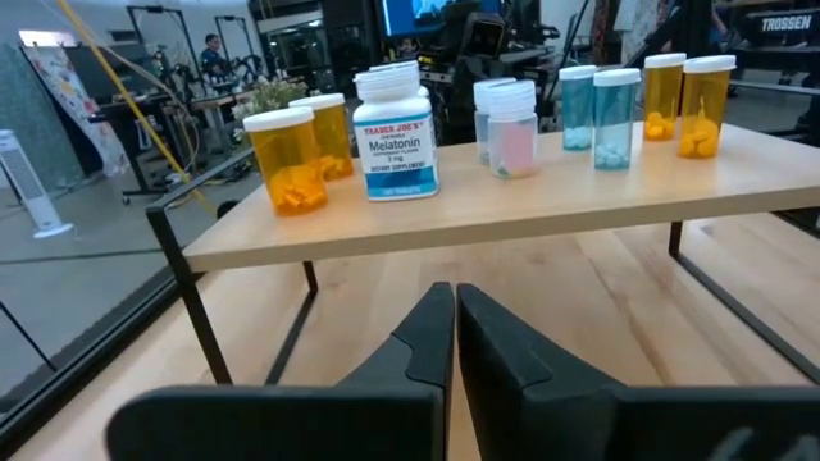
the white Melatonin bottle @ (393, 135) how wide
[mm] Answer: 48 mm
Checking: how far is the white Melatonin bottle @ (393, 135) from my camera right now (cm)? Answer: 26.1 cm
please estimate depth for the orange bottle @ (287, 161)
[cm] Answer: 27.2 cm
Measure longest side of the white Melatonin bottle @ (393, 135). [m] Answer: 0.084 m
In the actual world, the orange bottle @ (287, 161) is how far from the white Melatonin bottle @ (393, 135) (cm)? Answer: 7.3 cm
